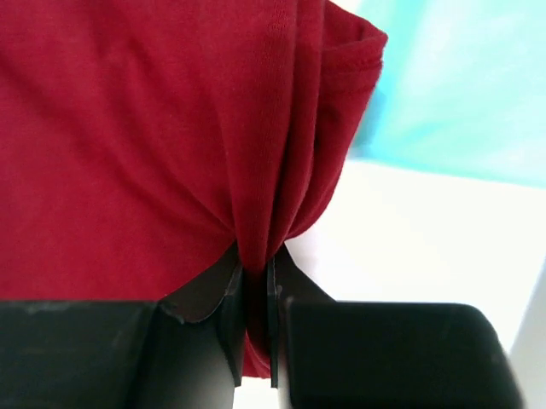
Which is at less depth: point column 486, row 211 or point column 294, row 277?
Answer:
point column 294, row 277
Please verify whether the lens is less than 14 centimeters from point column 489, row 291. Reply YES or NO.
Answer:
NO
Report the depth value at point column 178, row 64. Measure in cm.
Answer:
roughly 15.1 centimeters
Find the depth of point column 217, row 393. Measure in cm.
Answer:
roughly 7.3 centimeters
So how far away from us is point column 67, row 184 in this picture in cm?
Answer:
roughly 18.4 centimeters
